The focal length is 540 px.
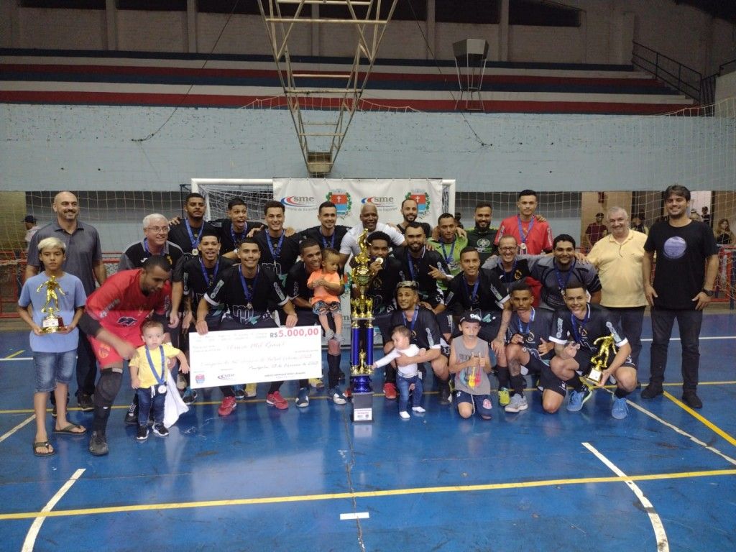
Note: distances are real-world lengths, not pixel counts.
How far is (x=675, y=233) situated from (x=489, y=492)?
3.41 m

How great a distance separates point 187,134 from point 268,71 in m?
6.68

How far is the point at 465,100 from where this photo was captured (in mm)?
16219

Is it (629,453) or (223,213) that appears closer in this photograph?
(629,453)

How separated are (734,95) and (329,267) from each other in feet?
46.3

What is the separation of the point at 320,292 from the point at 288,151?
7522mm

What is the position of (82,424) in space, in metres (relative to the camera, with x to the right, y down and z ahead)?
(-2.80, 1.46, 5.32)

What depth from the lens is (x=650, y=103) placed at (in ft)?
55.2

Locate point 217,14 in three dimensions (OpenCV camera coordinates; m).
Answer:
(-5.12, -8.90, 18.44)

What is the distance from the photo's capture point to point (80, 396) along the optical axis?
5.65m

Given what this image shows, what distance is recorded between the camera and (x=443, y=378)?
229 inches

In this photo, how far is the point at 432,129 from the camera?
12.7m

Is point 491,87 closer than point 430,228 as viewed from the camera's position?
No

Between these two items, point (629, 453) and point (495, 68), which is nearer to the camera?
point (629, 453)

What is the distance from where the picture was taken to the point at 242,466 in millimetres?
4445

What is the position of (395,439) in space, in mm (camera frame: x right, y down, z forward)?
(251, 1486, 4930)

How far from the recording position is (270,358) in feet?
18.4

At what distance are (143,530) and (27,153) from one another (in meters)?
11.1

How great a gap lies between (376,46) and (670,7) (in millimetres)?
18498

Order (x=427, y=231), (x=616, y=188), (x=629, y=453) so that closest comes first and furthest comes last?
1. (x=629, y=453)
2. (x=427, y=231)
3. (x=616, y=188)

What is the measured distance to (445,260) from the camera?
20.7 feet

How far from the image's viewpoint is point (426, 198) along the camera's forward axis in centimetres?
861

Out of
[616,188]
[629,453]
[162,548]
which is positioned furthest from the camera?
[616,188]
